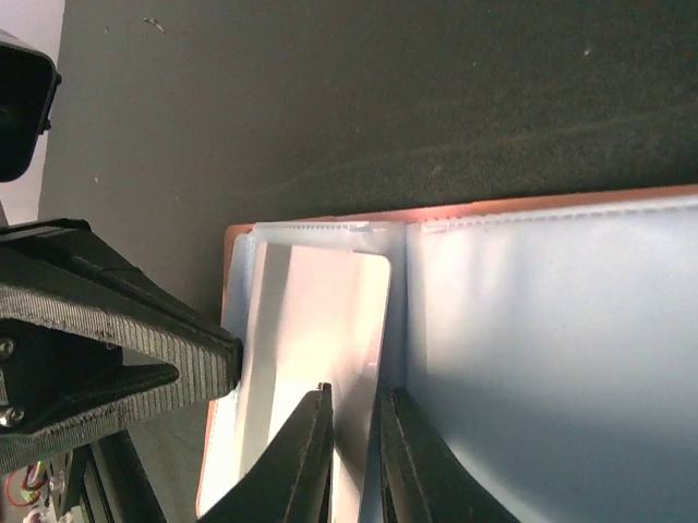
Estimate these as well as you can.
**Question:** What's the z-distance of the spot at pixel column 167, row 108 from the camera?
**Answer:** The range from the camera to the spot at pixel column 167, row 108 is 22.1 centimeters.

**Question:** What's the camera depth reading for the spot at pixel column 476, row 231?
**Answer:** The distance between the lens and the spot at pixel column 476, row 231 is 8.5 centimeters.

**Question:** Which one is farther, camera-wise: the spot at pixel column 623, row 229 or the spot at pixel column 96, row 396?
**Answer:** Between the spot at pixel column 623, row 229 and the spot at pixel column 96, row 396, the object deeper in the scene is the spot at pixel column 96, row 396.

